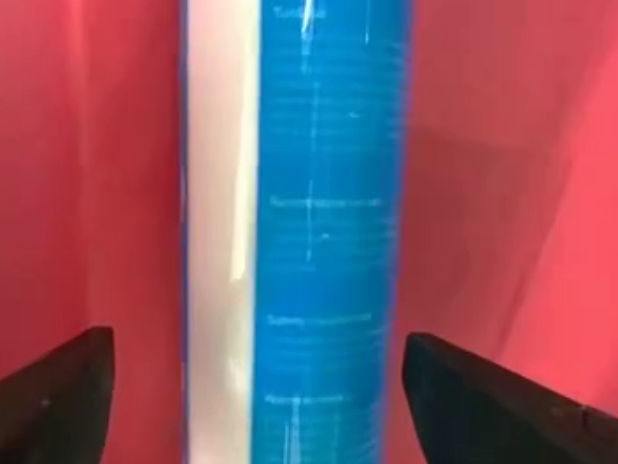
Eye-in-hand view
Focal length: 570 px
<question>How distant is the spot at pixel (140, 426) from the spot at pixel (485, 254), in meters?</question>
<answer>The distance from the spot at pixel (485, 254) to the spot at pixel (140, 426) is 0.108 m.</answer>
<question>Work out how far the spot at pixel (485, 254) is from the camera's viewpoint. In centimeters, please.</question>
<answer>From where the picture was taken, the spot at pixel (485, 254) is about 16.1 cm away.</answer>
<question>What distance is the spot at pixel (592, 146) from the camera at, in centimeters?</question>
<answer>In this image, the depth of the spot at pixel (592, 146) is roughly 15.9 cm.</answer>
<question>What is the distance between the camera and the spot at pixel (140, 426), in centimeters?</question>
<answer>The distance from the camera to the spot at pixel (140, 426) is 15.6 cm.</answer>
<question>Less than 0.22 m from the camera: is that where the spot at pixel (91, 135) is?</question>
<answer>yes</answer>
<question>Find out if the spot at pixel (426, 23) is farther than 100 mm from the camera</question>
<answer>yes</answer>
